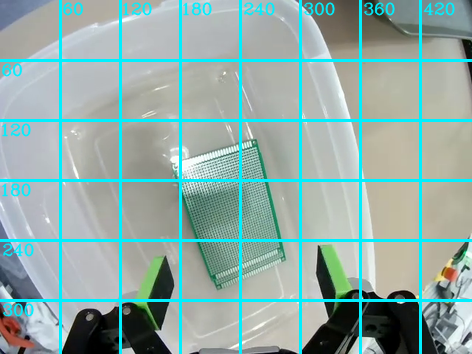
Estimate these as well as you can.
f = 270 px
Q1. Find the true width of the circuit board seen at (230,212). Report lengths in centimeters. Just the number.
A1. 8

